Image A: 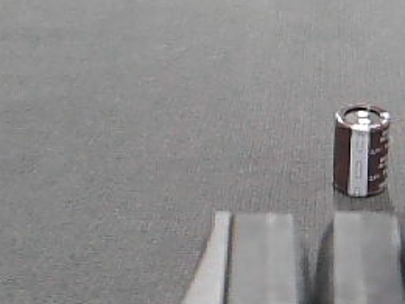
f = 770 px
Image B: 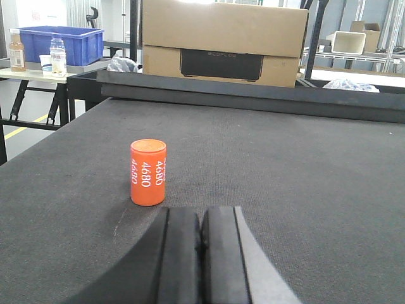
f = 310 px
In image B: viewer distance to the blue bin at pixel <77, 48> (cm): 147.6
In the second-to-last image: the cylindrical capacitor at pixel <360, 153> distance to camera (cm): 39.3
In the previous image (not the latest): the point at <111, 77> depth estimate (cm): 54.8
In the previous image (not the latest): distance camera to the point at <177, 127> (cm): 48.1
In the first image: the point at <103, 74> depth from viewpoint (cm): 55.1
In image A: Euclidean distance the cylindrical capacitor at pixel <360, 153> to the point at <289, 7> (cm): 30.7
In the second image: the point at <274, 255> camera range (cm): 33.9
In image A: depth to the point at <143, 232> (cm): 38.9
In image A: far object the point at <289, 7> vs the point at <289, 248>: point at <289, 7>
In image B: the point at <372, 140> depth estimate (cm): 74.2
